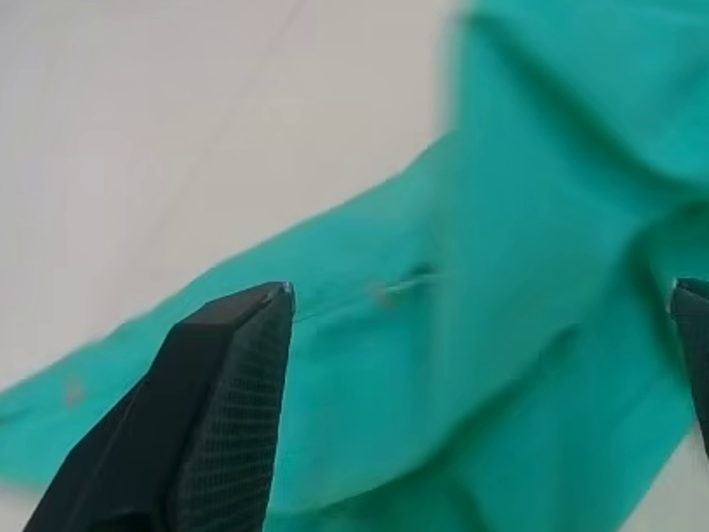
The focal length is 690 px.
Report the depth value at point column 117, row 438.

That's 6.8 centimeters.

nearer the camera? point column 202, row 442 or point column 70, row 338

Point column 202, row 442 is closer.

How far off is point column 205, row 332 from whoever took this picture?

8.1 centimeters.

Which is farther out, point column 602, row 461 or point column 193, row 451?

Point column 602, row 461.

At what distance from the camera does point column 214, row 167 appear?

It's 29.9 centimeters away.

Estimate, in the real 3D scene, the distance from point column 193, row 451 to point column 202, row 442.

Straight line: 0.2 centimeters.

